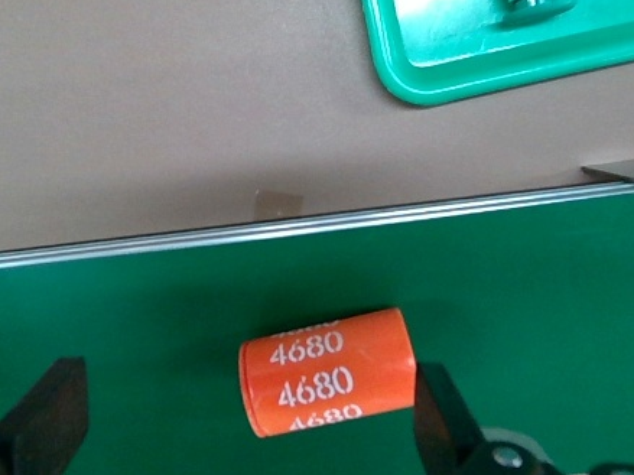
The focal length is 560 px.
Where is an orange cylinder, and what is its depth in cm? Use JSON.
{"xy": [325, 373], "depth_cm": 25.2}
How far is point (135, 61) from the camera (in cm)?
34.3
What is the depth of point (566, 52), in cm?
31.4
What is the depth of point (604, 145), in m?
0.338
